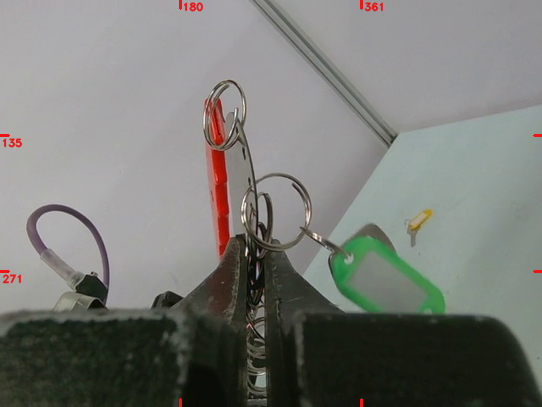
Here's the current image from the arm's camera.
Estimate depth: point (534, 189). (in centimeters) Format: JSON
{"result_cm": 52.1}

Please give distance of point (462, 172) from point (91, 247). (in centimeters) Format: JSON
{"result_cm": 72.7}

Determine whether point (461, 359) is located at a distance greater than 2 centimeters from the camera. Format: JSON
{"result": true}

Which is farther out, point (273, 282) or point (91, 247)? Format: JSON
{"result": "point (91, 247)"}

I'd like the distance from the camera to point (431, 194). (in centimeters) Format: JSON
{"result_cm": 68.2}

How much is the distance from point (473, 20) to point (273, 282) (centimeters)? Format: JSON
{"result_cm": 65.9}

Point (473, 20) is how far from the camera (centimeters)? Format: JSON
{"result_cm": 58.2}

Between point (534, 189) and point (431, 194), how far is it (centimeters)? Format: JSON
{"result_cm": 17.8}

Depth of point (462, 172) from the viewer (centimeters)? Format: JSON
{"result_cm": 65.6}

